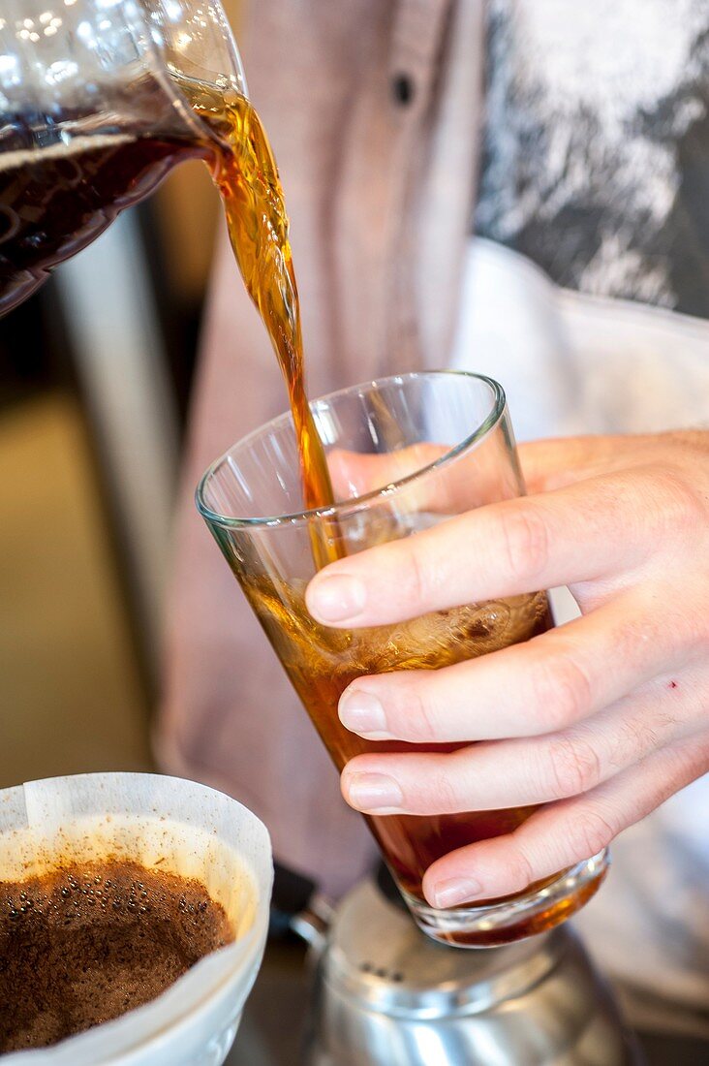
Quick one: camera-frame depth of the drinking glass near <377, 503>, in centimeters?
About 46.0 cm from the camera.
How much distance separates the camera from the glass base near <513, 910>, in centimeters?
I'd estimate 50.6 cm.
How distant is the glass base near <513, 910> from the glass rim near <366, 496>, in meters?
Just about 0.131 m.
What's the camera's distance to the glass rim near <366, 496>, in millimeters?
456 mm or so.
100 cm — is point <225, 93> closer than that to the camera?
yes
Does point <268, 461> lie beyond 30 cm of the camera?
yes
